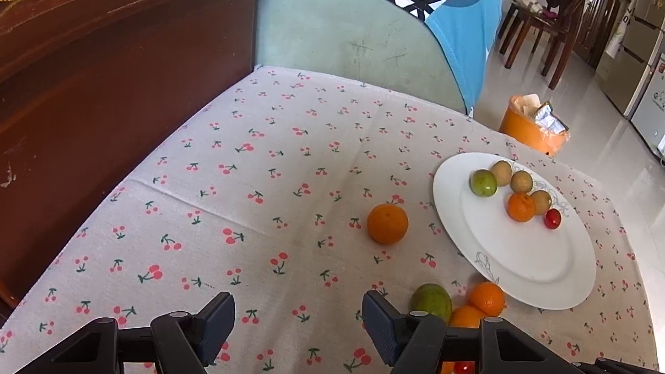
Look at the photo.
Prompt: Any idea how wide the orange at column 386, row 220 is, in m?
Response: 0.033 m

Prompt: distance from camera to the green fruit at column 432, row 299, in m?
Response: 0.209 m

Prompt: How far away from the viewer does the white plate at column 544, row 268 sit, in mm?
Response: 259 mm

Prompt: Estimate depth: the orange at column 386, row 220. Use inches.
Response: 10.1 in

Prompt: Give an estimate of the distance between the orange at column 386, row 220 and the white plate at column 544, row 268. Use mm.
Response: 169 mm

